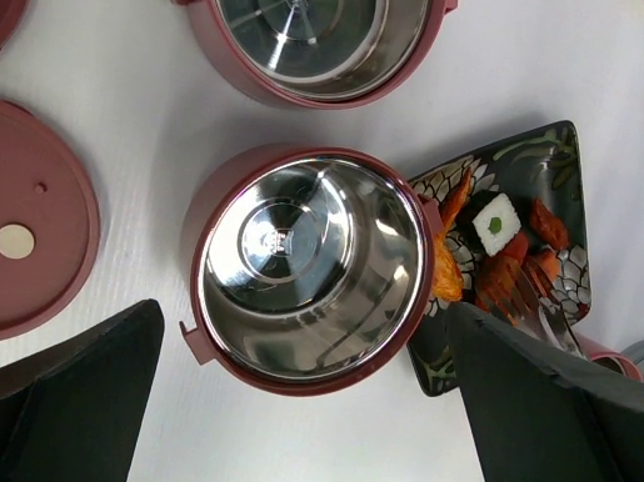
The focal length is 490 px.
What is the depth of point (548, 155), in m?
0.395
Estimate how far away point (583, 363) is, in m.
0.095
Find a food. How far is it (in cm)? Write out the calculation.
Position in the image: (495, 222)
Opposite edges: (481, 240), (513, 208)
Size in pixels = √((513 − 481)² + (240 − 208)²) = 45 px
True size ≈ 3.7 cm
Depth = focal length × true size ÷ size in pixels = 490 × 3.7 ÷ 45 = 40.3 cm
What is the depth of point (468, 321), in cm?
13.3
